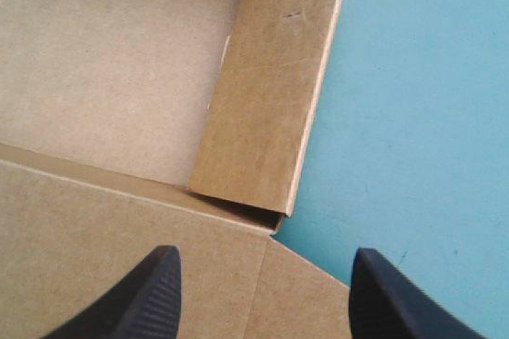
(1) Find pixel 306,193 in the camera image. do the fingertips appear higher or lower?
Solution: Lower
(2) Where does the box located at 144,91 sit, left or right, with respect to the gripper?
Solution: Left
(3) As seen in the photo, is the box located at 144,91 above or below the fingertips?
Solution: Above
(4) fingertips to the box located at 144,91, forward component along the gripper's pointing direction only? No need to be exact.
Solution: 0.24 metres
